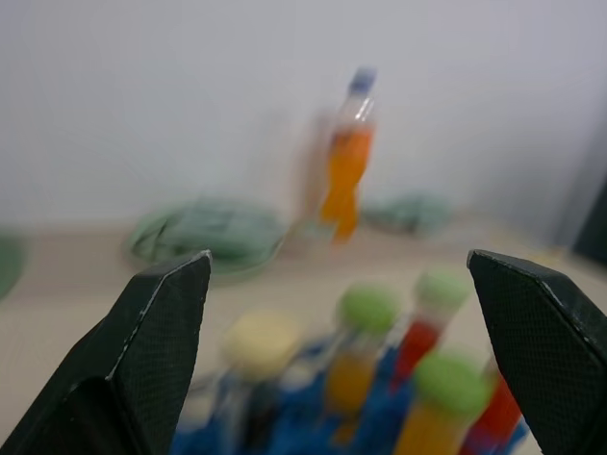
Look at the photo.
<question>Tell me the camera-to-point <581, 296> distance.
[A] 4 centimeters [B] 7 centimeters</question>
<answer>B</answer>
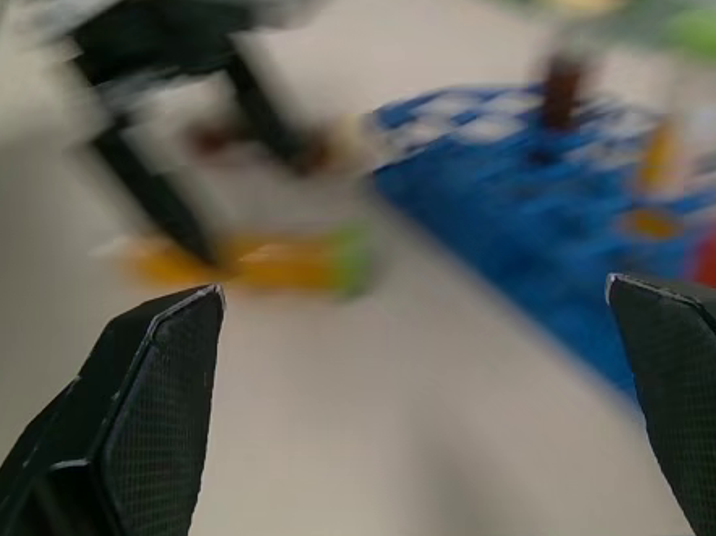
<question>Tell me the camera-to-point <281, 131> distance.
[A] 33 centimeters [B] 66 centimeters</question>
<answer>A</answer>
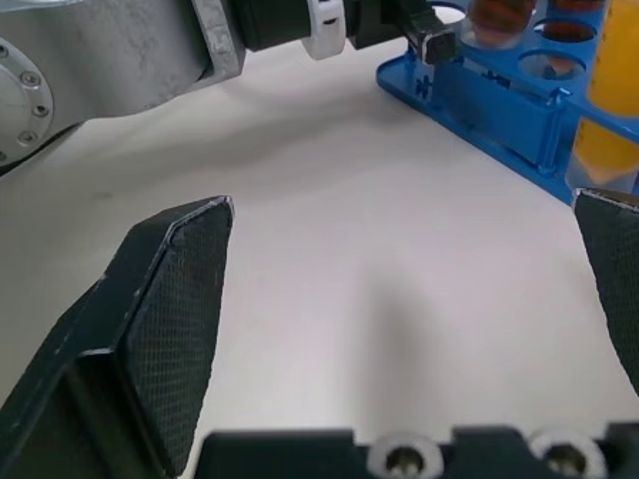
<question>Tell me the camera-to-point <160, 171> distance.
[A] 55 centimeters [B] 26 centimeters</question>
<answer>B</answer>
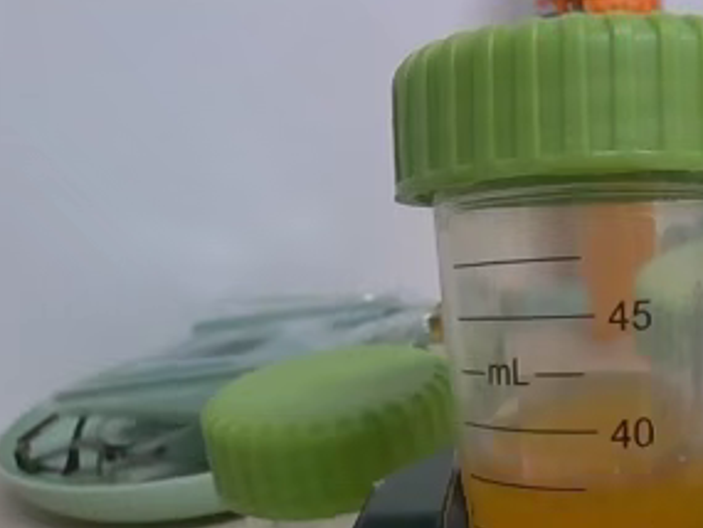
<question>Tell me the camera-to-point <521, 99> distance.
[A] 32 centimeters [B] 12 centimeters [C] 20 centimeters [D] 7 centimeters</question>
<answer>D</answer>
